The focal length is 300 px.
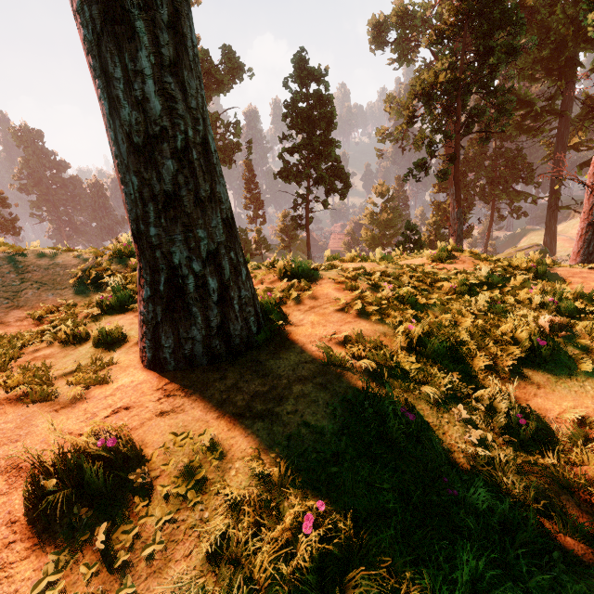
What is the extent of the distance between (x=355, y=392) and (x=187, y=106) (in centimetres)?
317

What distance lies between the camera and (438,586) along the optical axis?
1604 millimetres

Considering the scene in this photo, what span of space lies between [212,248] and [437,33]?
1187 inches

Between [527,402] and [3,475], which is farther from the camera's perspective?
[527,402]

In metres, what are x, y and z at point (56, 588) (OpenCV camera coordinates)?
(-1.40, 1.70, 1.73)

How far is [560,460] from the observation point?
2604 mm

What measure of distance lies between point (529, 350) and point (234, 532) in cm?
417

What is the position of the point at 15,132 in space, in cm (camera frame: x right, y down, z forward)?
(-6722, -3931, 7088)

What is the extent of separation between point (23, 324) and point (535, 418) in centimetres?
729

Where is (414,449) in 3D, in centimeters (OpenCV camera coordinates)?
(96, 125, 244)

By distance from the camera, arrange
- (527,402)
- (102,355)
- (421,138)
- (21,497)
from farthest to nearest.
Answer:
(421,138), (102,355), (527,402), (21,497)

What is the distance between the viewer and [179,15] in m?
2.60

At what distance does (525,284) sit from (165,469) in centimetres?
801

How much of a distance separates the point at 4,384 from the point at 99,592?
9.31ft

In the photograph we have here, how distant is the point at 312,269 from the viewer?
5.77 meters

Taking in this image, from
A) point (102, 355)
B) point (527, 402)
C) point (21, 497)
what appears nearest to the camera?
point (21, 497)

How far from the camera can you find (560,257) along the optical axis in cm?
5209

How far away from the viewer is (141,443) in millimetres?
2568

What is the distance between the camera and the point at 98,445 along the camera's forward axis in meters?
2.31

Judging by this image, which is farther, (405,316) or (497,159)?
(497,159)

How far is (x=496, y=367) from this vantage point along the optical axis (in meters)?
3.69

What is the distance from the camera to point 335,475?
2201 mm

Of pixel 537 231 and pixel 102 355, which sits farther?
pixel 537 231
